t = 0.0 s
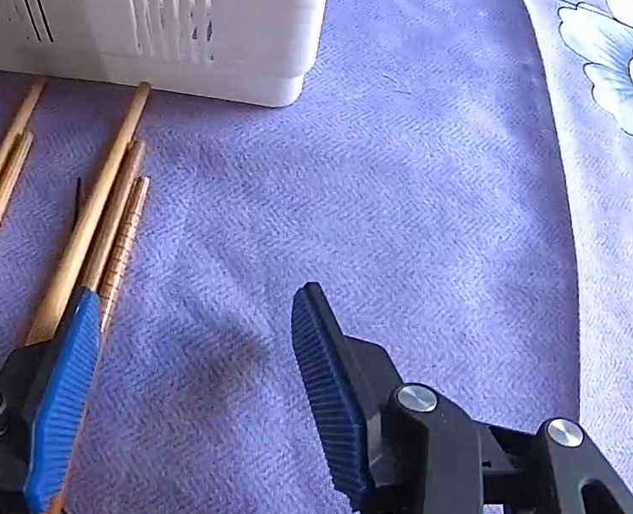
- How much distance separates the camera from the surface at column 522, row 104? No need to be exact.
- 19 centimeters
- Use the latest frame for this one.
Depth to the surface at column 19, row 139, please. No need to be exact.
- 14 centimeters
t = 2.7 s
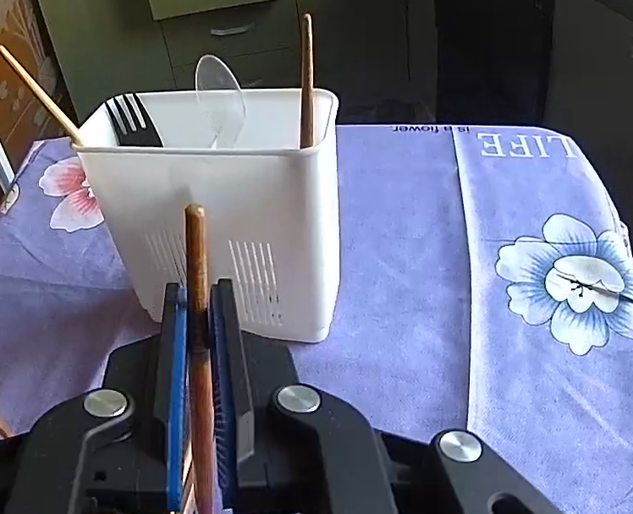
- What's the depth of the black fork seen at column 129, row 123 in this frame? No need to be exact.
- 30 centimeters
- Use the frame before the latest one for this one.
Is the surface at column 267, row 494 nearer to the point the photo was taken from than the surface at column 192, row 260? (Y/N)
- Y
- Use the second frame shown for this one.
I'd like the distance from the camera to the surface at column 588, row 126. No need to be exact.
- 85 centimeters
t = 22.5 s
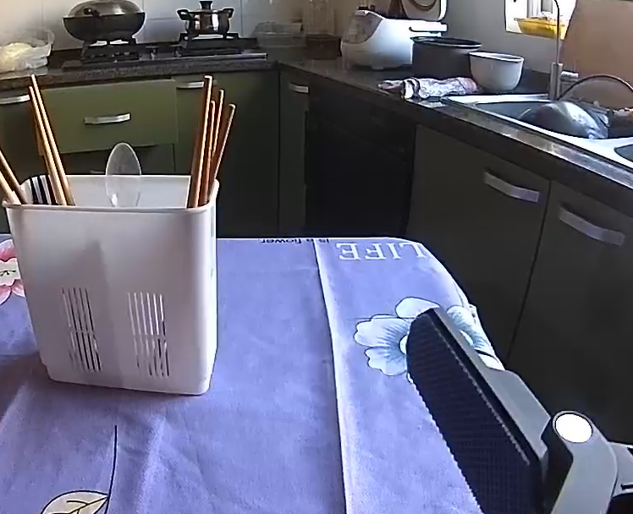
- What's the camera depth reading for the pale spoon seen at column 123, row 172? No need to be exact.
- 35 centimeters
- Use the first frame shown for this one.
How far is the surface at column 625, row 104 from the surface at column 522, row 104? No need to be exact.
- 6 centimeters
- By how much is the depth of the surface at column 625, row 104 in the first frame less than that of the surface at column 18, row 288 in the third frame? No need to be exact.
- 28 centimeters
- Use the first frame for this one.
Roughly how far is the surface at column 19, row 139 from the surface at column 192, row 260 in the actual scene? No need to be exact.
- 7 centimeters
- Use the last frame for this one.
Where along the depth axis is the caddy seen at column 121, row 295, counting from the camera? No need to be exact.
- 33 centimeters
